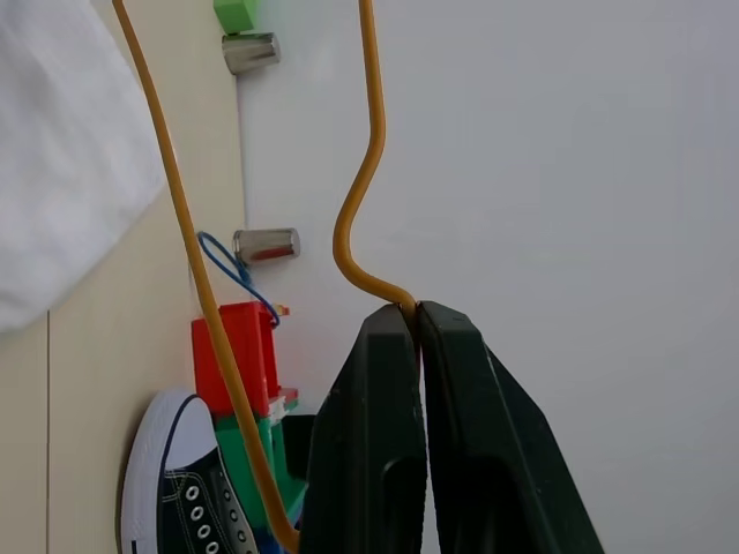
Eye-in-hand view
As the crow flies, the surface at (487, 396) to the surface at (117, 311) is 0.36m.
The depth of the surface at (82, 189) is 0.31m.
The segment joining the surface at (82, 189) and the surface at (228, 31) has a length of 0.52m.
Judging by eye, the surface at (211, 248) is 0.55m from the camera.
The depth of the surface at (487, 396) is 0.06m.
The estimated depth of the surface at (117, 311) from the camera is 0.35m.
